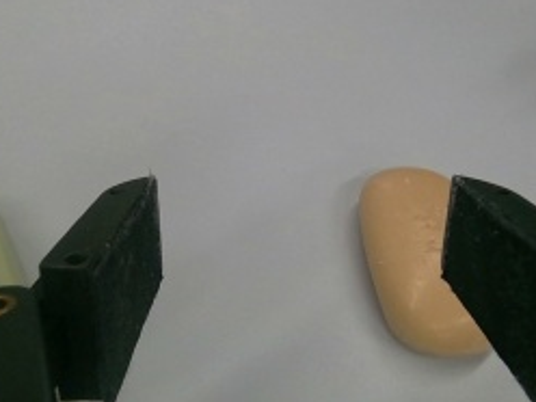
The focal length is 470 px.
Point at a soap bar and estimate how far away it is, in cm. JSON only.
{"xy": [407, 191], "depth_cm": 21.8}
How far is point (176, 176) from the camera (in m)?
0.237
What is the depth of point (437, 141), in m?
0.272
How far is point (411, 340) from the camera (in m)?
0.184
